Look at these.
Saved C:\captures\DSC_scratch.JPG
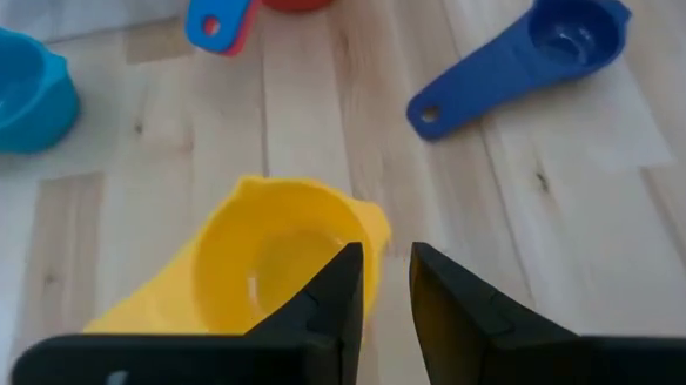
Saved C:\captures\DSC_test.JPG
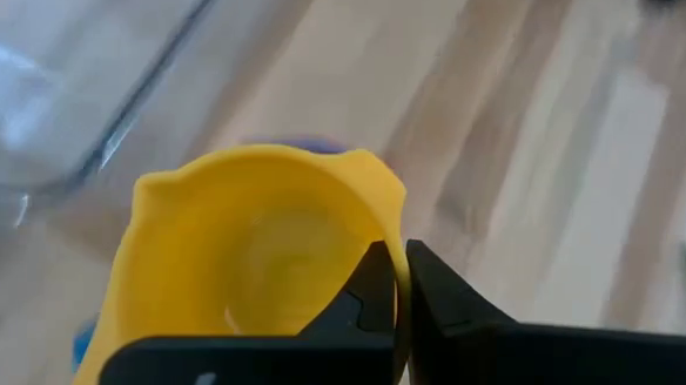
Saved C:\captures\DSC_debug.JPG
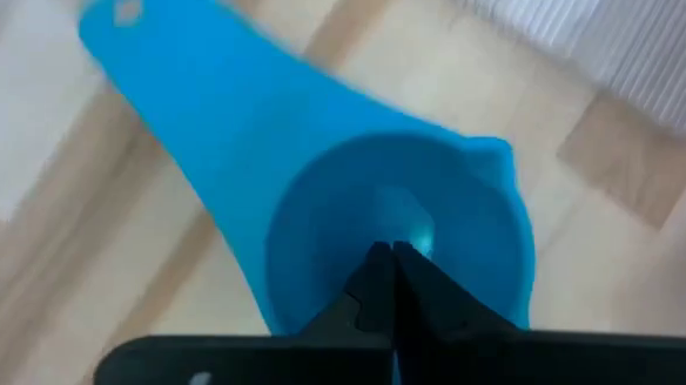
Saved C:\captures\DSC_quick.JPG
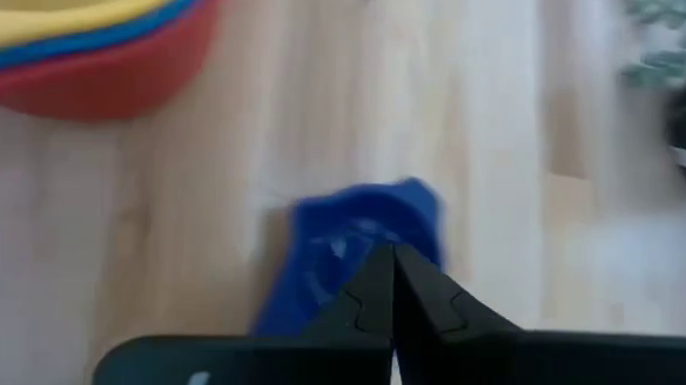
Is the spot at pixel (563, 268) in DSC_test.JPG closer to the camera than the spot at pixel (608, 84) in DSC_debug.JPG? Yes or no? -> no
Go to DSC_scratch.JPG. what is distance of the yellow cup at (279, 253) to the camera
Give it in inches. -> 7.5 inches
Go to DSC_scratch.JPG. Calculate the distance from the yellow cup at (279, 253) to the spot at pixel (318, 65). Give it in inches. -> 4.9 inches
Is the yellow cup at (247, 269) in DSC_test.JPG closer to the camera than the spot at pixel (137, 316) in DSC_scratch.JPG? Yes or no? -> yes
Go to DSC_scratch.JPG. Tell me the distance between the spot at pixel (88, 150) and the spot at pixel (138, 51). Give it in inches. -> 3.0 inches
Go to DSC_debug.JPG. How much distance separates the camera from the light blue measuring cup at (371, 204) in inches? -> 4.6 inches
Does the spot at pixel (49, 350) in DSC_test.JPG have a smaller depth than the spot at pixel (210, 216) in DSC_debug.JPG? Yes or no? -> no
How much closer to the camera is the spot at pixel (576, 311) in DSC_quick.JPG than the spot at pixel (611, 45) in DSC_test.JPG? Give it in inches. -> 4.6 inches
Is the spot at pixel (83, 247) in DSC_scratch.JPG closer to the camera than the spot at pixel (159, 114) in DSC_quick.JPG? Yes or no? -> no
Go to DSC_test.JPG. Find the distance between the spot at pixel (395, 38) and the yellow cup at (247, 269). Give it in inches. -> 7.9 inches
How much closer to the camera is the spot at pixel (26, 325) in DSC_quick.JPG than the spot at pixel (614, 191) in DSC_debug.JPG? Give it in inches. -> 0.8 inches
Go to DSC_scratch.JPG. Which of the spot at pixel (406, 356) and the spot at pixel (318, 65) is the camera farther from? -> the spot at pixel (318, 65)
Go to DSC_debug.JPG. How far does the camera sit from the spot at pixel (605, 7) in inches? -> 4.9 inches
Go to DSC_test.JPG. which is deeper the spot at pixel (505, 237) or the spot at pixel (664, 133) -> the spot at pixel (664, 133)
